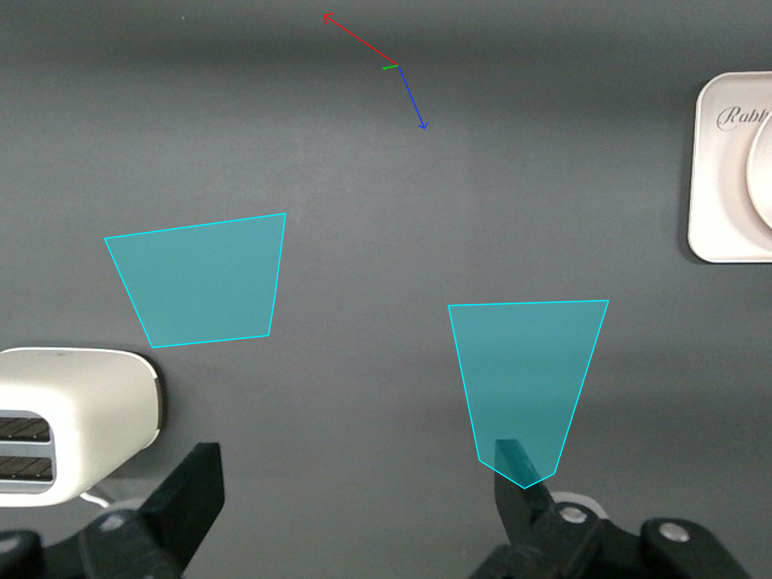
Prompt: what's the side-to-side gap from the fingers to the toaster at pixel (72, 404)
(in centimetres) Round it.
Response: 31 centimeters to the left

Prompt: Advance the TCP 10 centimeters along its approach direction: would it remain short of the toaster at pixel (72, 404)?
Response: Yes

